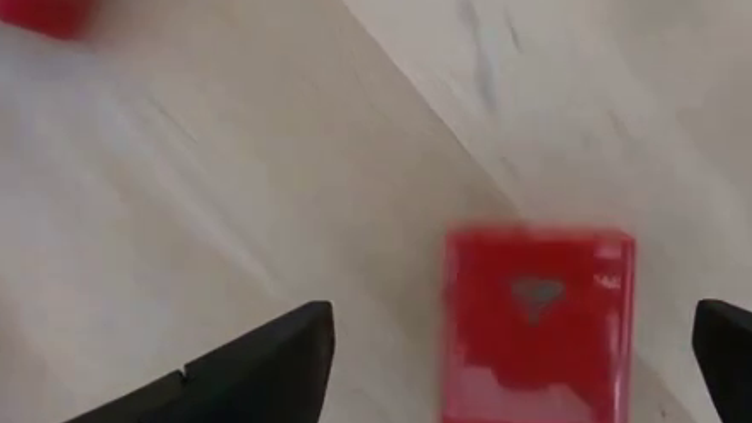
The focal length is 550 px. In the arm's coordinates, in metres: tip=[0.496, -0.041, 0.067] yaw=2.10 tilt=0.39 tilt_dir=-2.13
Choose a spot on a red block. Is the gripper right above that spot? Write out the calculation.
Red block: at (534, 343)
Spot straight below the gripper: (520, 304)
Offset right in the picture: about 0.004 m
Offset up in the picture: about -0.009 m
Picture right, in the arm's axes = (cos(yaw), sin(yaw)) = (cos(2.10), sin(2.10)) = (-0.505, 0.863)
Picture up, in the arm's axes = (-sin(yaw), cos(yaw)) = (-0.863, -0.505)
Move = offset right * picture right + offset up * picture up = 0.004 * (-0.505, 0.863) + (-0.009) * (-0.863, -0.505) = (0.006, 0.008) m
Target = tip + move = (0.496, -0.041) + (0.006, 0.008) = (0.502, -0.033) m
Length of the move = sqrt(0.006^2 + 0.008^2) = 0.010 m
Lined up (within 0.02 m)? 0.010 < 0.02, so yes
